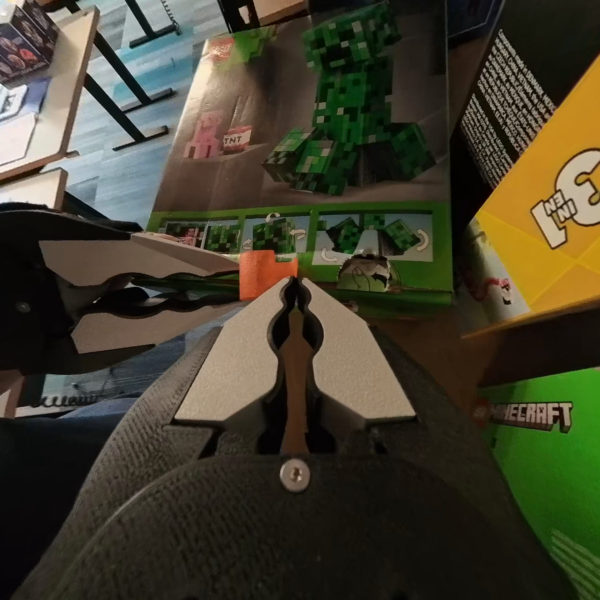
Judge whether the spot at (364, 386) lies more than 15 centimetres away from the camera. no
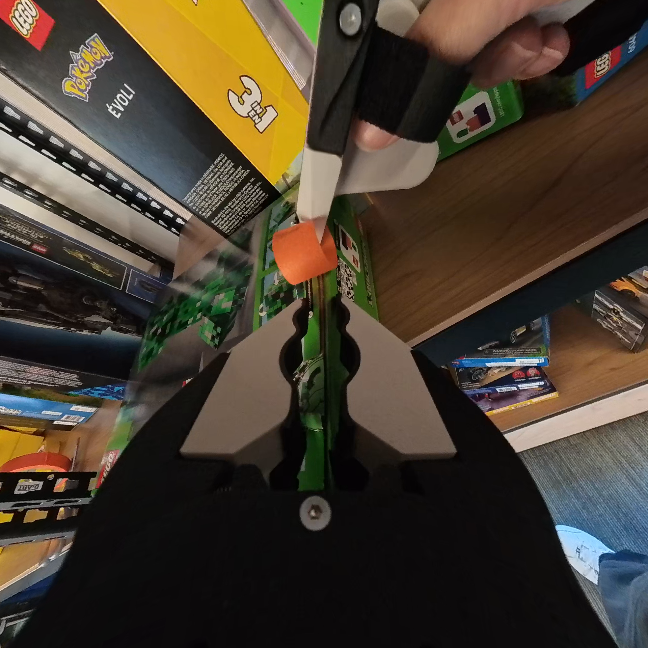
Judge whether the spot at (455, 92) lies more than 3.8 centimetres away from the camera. yes
